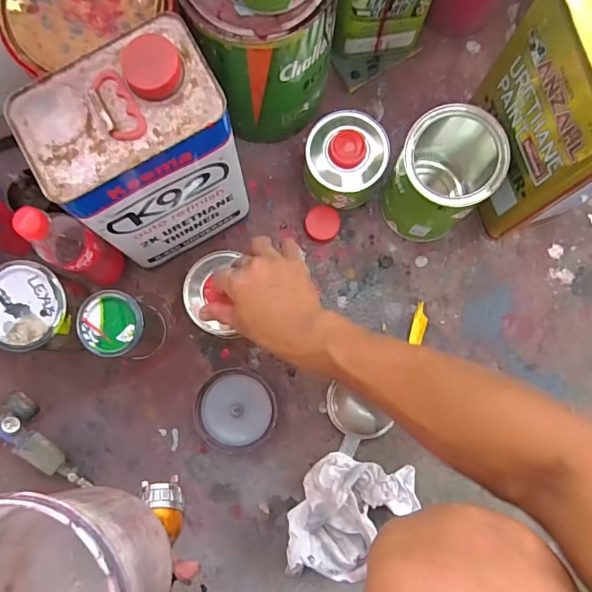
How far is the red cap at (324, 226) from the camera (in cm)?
61.3
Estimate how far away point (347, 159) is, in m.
0.55
